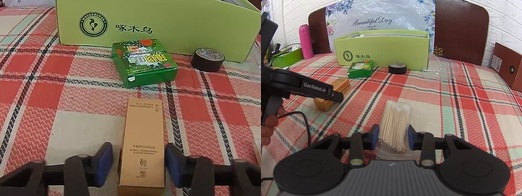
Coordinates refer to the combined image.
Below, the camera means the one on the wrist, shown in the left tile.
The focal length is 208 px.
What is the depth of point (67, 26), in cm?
23.8
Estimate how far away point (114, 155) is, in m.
0.161
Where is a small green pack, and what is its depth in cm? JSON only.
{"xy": [145, 63], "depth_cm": 22.1}
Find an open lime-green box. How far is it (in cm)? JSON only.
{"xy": [156, 22], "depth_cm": 24.3}
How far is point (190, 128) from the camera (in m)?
0.192
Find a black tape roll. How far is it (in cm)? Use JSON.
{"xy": [207, 59], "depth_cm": 25.2}
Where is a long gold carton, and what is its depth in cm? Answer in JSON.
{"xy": [143, 140], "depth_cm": 14.3}
